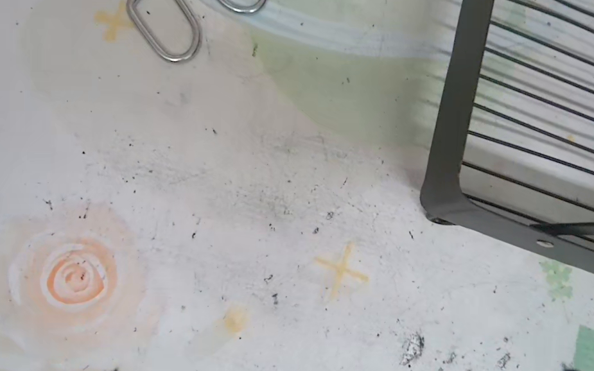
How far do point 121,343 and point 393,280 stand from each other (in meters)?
0.147

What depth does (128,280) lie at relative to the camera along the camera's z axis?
242 millimetres

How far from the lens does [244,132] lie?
0.838 feet

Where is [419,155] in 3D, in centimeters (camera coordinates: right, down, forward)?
(7.7, -1.8, 26.3)

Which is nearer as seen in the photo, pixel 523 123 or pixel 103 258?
pixel 103 258

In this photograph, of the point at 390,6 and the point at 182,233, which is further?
the point at 390,6

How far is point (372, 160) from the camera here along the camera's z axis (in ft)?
0.853

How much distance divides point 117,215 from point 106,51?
8.7cm

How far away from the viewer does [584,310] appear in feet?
0.858

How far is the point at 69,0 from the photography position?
0.255 m

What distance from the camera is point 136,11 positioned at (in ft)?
0.840

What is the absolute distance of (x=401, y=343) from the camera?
25.0 cm

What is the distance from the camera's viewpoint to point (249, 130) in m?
0.256

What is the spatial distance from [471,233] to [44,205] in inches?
9.39

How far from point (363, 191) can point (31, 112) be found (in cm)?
18.5

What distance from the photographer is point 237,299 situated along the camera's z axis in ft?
0.804

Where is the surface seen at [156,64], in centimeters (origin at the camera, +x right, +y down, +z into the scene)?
(-7.9, -6.6, 25.6)

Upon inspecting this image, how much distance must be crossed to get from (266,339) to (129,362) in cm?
6.8

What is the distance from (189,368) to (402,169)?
15.6 cm

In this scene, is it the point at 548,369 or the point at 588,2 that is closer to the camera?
the point at 548,369

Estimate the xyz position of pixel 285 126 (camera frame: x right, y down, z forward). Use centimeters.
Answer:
(-0.5, -3.4, 25.8)
